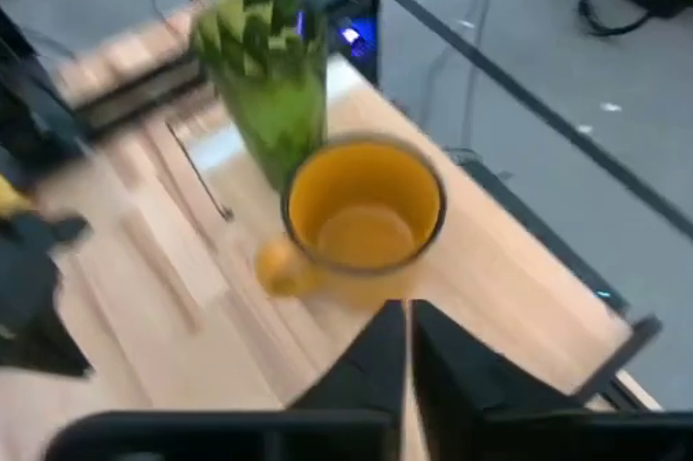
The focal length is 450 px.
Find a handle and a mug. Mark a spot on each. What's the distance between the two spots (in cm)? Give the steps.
Handle: pixel (288, 277), depth: about 32.6 cm
Mug: pixel (365, 195), depth: about 36.7 cm
Offset in the image plane: about 8.4 cm
Depth offset = 36.7 - 32.6 = 4.1 cm
Distance = sqrt(offset in the image plane^2 + depth offset^2) = sqrt(8.4^2 + 4.1^2) = 9.3 cm
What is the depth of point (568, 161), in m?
1.504
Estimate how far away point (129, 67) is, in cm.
68.4
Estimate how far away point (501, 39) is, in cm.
177.5
